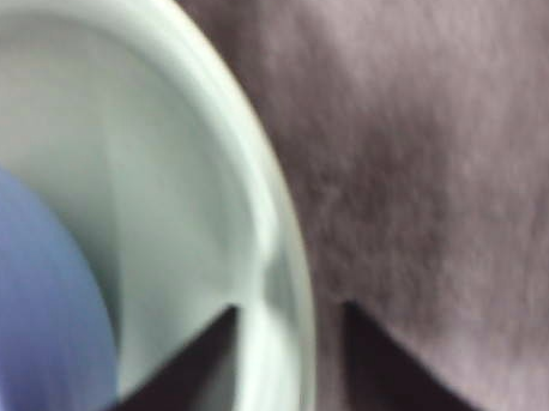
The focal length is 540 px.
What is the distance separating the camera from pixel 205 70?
12.1cm

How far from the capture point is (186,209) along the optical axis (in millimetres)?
142

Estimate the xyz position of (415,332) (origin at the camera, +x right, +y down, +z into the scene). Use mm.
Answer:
(33, 30, 127)

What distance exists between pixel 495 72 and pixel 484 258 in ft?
0.133

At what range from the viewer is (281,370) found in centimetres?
12.6

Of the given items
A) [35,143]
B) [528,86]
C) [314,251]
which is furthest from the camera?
[35,143]

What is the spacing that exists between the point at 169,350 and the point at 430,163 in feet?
0.279

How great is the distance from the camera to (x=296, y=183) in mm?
134

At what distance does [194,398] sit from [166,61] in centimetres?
8.3

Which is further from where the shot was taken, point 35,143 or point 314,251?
point 35,143

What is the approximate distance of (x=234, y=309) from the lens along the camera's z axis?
11.8 centimetres

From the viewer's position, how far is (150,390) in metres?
0.086

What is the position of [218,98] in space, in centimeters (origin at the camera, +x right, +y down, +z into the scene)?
(-1.3, -2.4, 12.3)

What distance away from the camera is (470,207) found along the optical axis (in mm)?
119

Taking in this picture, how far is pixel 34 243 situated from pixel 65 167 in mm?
51

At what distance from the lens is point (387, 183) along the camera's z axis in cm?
12.5

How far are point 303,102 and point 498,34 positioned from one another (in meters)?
0.046

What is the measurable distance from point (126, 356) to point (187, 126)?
0.067 meters

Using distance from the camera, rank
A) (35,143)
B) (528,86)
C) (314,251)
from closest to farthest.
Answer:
(528,86)
(314,251)
(35,143)

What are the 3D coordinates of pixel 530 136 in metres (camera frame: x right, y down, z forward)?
(0.054, -0.015, 0.113)

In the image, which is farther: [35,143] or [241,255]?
[35,143]

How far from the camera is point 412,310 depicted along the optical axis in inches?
4.98
